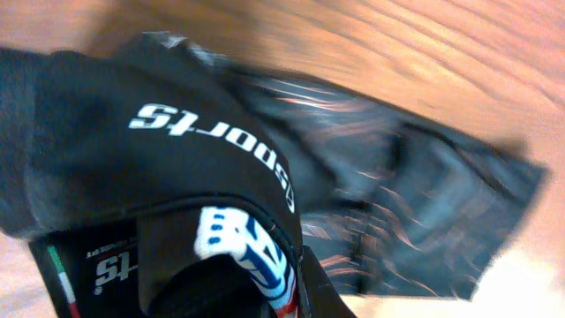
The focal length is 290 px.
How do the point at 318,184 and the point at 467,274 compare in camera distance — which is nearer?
the point at 318,184

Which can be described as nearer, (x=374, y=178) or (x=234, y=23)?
(x=234, y=23)

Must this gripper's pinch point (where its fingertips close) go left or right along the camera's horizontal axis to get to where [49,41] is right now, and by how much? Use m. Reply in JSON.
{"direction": "left", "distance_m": 0.138}

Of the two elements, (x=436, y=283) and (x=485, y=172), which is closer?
(x=485, y=172)

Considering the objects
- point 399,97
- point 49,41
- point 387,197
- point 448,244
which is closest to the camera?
point 49,41

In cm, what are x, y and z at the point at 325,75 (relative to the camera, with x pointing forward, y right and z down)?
(21.2, 3.0, -6.2)

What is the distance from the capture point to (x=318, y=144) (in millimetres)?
225

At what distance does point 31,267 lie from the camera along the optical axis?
0.20 meters

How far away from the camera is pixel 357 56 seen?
21.4cm

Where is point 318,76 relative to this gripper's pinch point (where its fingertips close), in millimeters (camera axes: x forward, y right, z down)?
(115, 25, -95)

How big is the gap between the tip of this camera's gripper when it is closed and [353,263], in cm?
19.7

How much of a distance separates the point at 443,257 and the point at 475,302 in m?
0.09

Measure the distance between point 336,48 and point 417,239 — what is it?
0.20 meters

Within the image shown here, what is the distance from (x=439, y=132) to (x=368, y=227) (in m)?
0.10

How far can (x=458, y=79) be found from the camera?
0.24 metres

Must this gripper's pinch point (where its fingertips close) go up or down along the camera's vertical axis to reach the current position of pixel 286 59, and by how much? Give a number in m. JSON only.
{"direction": "up", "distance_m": 0.104}

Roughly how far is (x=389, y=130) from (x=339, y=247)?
114 millimetres

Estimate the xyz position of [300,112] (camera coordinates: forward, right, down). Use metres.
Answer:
(0.214, 0.012, -0.035)

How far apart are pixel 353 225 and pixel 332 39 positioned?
0.520ft

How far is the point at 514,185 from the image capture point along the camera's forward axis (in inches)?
11.17

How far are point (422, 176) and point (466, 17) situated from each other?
0.13m

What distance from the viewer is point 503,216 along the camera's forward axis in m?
0.29

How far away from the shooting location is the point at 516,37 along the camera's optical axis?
0.797 feet

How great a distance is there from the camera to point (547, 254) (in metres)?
0.33

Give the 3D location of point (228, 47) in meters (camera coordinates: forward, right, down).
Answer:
(0.191, -0.038, -0.075)

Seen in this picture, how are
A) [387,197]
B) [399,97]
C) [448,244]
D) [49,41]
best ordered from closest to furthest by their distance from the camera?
1. [49,41]
2. [399,97]
3. [387,197]
4. [448,244]

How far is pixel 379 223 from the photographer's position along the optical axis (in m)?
0.27
